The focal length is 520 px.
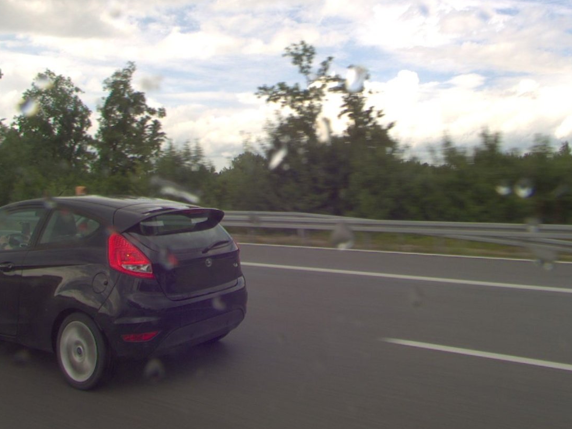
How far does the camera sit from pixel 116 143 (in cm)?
4127

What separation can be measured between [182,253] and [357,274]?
20.8ft

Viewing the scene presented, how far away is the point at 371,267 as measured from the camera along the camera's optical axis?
1045 centimetres

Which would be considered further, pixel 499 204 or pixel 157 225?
pixel 499 204

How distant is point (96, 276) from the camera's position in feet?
12.2

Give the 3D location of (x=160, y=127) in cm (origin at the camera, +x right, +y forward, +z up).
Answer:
(-1044, 4236, 696)

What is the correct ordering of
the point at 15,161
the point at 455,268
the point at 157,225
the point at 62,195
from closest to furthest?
1. the point at 157,225
2. the point at 455,268
3. the point at 62,195
4. the point at 15,161

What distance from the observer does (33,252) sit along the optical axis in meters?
4.37

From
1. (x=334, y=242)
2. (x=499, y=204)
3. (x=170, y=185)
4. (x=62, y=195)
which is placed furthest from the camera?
(x=62, y=195)

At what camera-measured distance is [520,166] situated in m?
18.6

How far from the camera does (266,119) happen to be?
2148 centimetres

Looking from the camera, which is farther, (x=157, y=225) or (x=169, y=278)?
(x=157, y=225)

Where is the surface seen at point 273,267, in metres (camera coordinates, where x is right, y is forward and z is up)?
(-0.08, 3.35, -0.33)

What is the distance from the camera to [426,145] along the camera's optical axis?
1986 centimetres

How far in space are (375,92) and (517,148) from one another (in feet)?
42.4

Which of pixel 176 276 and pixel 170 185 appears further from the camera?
pixel 170 185

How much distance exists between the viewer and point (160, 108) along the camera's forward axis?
4335 centimetres

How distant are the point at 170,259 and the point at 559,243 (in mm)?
14383

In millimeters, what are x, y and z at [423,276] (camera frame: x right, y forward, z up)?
(2461, 9382, -1059)

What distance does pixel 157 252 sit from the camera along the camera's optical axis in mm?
3657

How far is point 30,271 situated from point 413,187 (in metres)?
17.0

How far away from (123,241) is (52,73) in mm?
52110

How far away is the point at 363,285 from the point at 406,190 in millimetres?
11974
